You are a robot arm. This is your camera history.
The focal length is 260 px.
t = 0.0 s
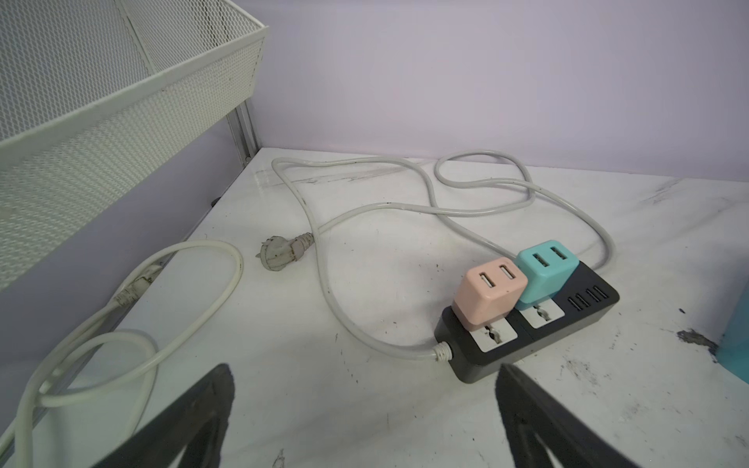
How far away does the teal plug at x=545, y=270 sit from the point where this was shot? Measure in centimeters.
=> The teal plug at x=545, y=270 is at a depth of 19.2 cm.
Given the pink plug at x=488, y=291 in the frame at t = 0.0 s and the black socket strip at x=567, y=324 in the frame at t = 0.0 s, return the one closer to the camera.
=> Of the pink plug at x=488, y=291 in the frame at t = 0.0 s and the black socket strip at x=567, y=324 in the frame at t = 0.0 s, the one in front from the camera's view is the pink plug.
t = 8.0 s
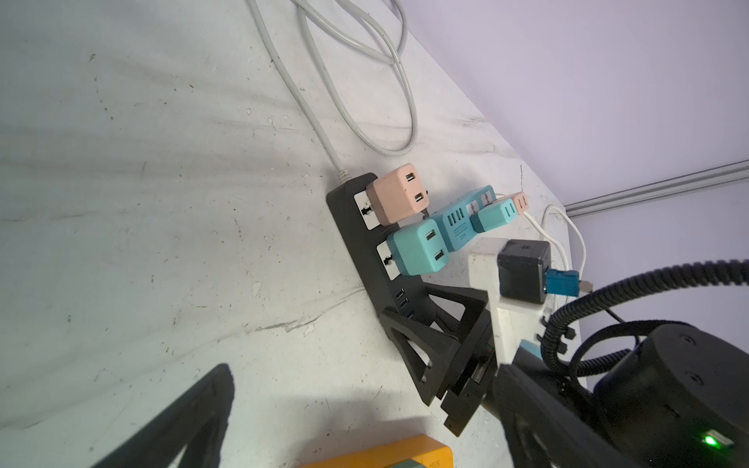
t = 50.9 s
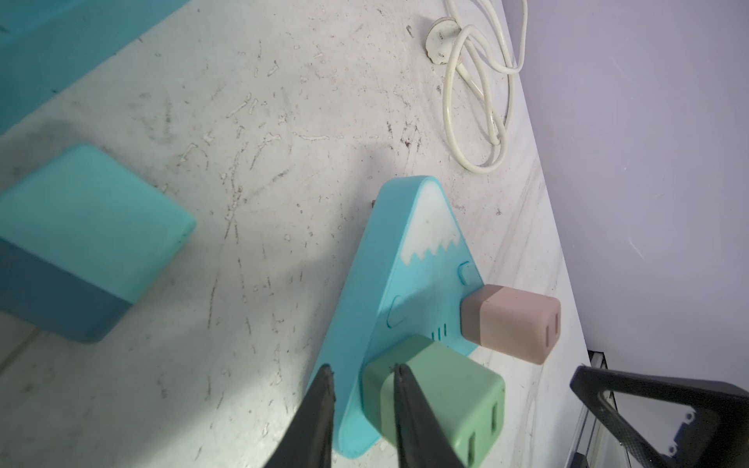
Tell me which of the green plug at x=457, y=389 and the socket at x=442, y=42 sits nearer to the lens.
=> From the camera's viewpoint, the closer of the green plug at x=457, y=389 and the socket at x=442, y=42 is the green plug.
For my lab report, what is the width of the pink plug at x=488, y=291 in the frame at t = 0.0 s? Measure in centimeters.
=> The width of the pink plug at x=488, y=291 in the frame at t = 0.0 s is 5.7 cm.
